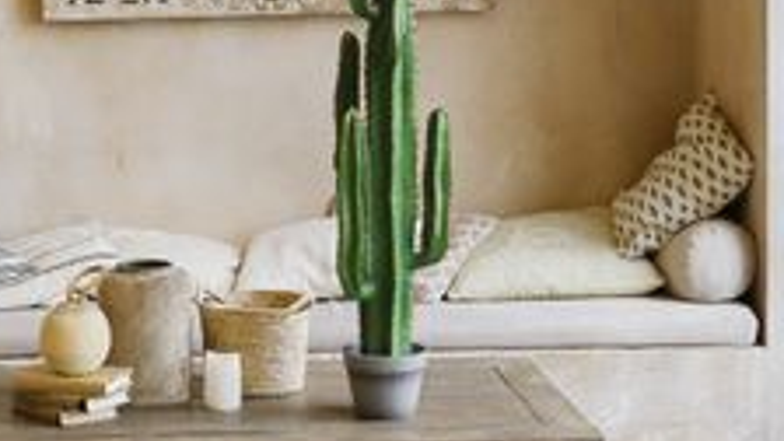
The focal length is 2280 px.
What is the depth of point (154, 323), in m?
4.555
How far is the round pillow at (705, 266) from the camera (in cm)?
537.1
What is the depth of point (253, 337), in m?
4.594
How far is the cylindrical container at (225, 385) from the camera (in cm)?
450.0
